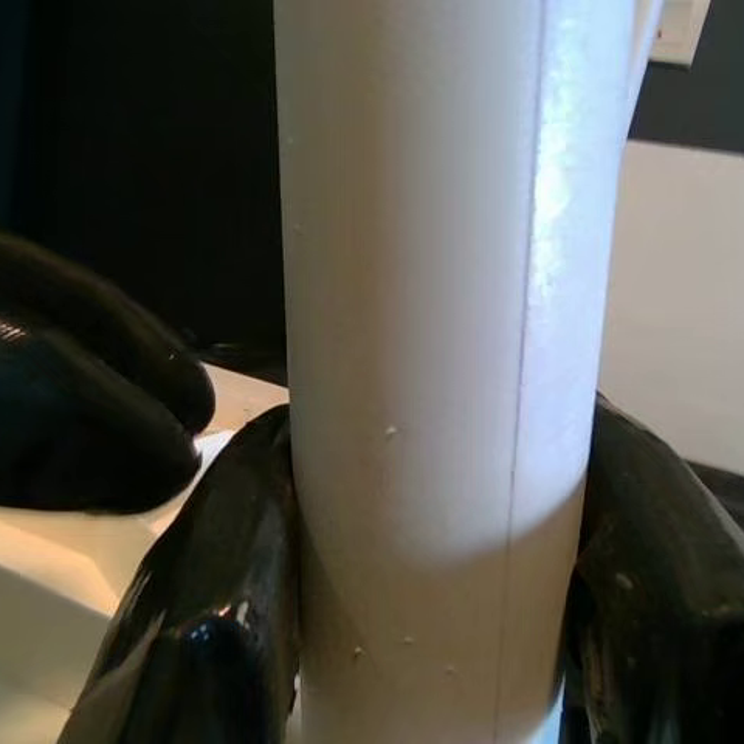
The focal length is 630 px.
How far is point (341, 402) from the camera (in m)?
0.064
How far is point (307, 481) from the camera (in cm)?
6.9
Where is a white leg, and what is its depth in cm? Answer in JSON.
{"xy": [451, 135], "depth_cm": 5.6}
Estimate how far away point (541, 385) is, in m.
0.062
